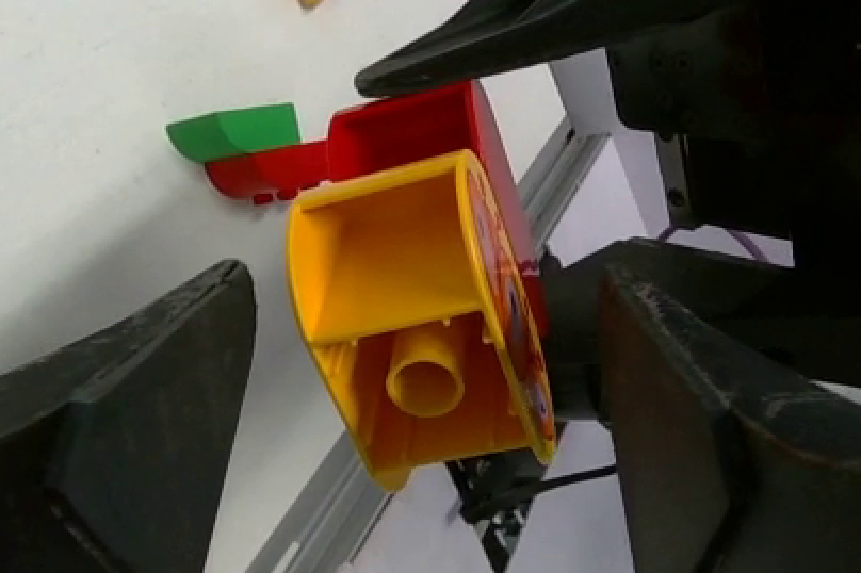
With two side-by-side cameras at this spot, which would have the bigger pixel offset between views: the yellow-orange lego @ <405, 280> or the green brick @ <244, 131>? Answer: the yellow-orange lego
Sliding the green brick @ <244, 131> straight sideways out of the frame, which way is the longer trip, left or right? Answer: right
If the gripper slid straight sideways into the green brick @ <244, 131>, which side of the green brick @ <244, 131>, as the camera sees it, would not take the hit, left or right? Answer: left
